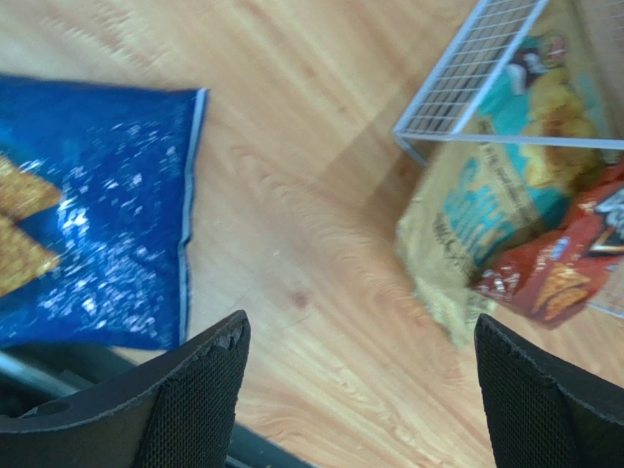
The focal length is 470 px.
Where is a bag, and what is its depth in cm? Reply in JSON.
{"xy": [45, 166], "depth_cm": 25.6}
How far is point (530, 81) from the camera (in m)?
0.373
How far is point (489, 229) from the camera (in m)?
0.434
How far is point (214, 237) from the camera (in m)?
0.352
